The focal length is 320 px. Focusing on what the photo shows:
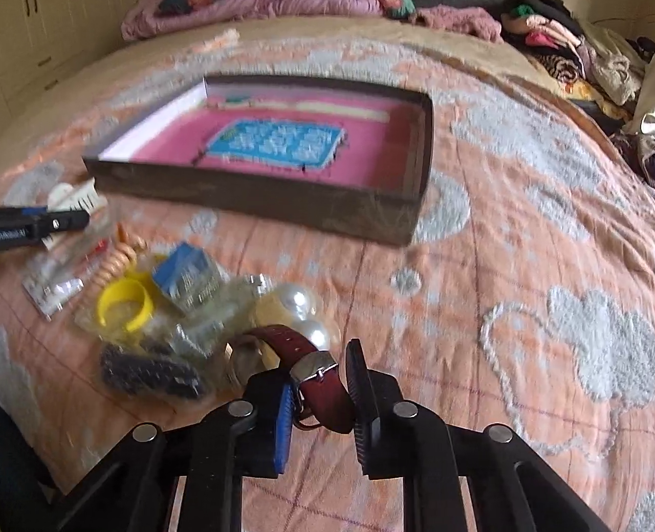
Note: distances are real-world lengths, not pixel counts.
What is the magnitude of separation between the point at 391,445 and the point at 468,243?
168 millimetres

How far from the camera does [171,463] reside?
2.41 inches

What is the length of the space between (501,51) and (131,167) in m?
1.269

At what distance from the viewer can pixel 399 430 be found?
0.234 ft

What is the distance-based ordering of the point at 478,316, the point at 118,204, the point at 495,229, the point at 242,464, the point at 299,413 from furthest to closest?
the point at 118,204, the point at 495,229, the point at 478,316, the point at 299,413, the point at 242,464

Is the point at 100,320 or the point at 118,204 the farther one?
the point at 118,204

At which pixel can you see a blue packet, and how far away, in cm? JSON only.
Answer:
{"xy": [186, 268], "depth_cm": 15.4}

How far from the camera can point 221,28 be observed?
98.7 cm

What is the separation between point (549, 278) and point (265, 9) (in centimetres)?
157.8

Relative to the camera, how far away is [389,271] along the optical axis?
0.193 meters

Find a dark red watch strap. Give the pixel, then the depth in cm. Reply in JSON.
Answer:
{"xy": [325, 390], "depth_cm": 9.2}

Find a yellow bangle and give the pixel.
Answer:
[124,308]

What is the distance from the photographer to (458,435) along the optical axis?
0.070 m

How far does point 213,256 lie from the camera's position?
0.663ft

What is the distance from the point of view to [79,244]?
20.5 centimetres

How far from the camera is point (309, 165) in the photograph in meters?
0.257

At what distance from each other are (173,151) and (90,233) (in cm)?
12.1

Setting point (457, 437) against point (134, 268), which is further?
point (134, 268)

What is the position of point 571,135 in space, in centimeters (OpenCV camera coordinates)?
(39.6, -21.2, 36.2)

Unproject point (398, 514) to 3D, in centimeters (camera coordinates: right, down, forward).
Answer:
(3.4, 11.6, 11.0)
